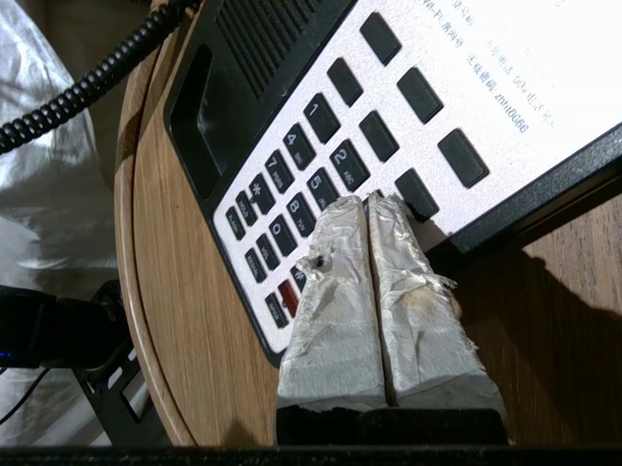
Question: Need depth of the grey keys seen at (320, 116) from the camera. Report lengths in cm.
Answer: about 14.4cm

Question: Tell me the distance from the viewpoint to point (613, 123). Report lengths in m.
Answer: about 0.086m

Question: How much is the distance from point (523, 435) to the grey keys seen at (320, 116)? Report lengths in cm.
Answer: about 13.6cm

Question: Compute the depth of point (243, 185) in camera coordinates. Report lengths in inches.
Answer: about 7.3in

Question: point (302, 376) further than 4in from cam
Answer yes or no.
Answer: no

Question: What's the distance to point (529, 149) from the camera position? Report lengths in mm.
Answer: about 99mm

